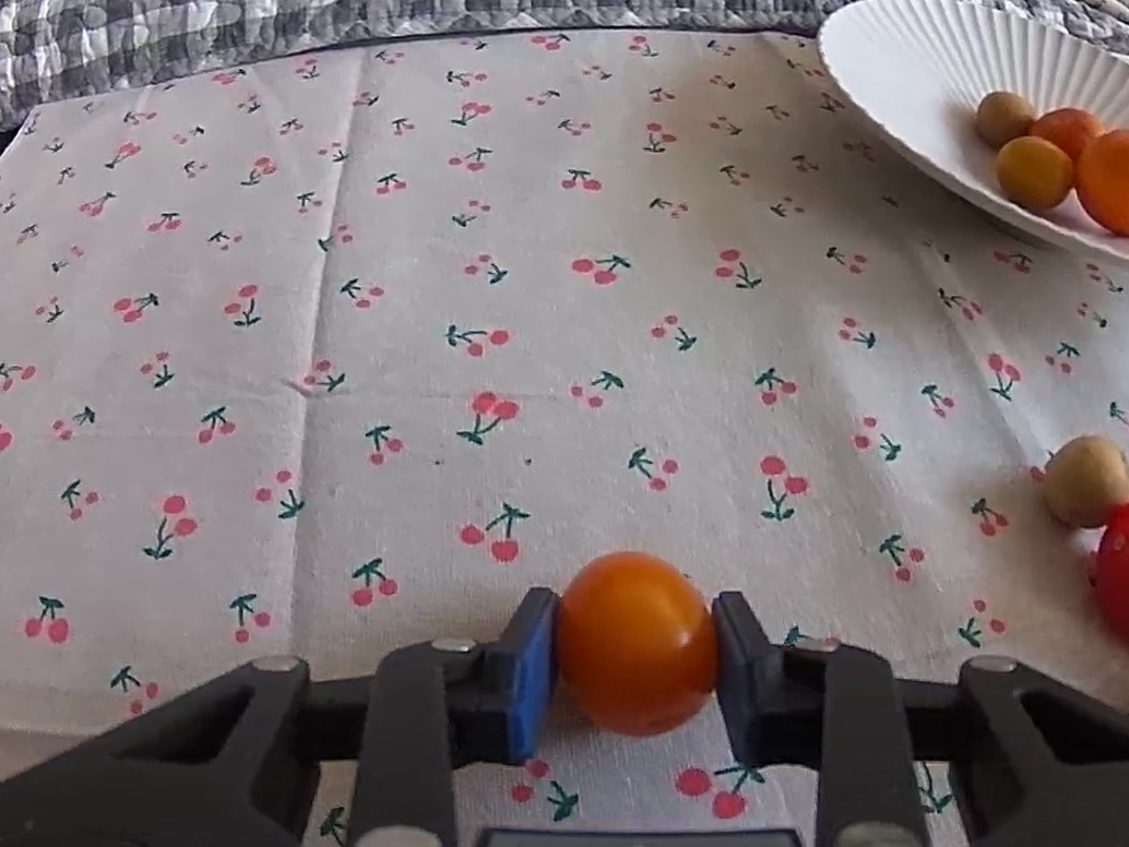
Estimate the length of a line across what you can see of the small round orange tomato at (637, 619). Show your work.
Real span ≈ 3.2 cm
Opposite edges: (637, 552), (637, 736)
Span in the image = 736 - 552 = 184 px
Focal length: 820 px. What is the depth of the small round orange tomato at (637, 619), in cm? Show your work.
Distance = focal length * real span / span in the image = 820 * 3.2 / 184 = 14.3 cm
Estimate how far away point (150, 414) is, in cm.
19.9
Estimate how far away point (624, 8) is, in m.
0.351
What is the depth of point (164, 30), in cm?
31.2
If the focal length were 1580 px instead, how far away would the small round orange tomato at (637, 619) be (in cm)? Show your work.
Distance = focal length * real span / span in the image = 1580 * 3.2 / 184 = 27.5 cm
